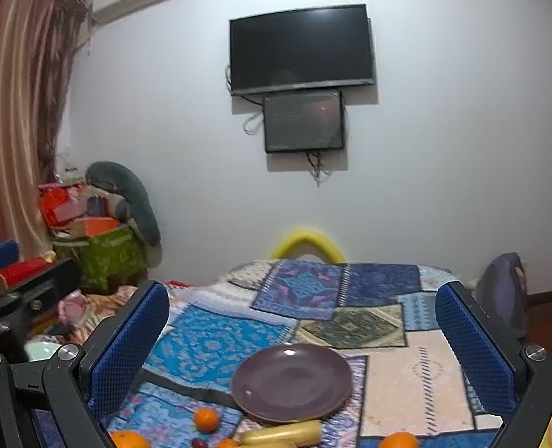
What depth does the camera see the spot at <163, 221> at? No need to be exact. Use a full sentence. In this image, the depth of the spot at <163, 221> is roughly 1.8 meters.
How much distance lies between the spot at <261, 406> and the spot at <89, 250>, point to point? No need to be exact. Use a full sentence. From the spot at <261, 406> to the spot at <89, 250> it is 1.4 meters.
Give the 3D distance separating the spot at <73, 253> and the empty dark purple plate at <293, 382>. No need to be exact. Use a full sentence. The actual distance between the spot at <73, 253> and the empty dark purple plate at <293, 382> is close to 1.5 meters.
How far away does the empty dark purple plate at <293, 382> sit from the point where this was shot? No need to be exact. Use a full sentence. Looking through the camera, the empty dark purple plate at <293, 382> is about 0.5 meters away.
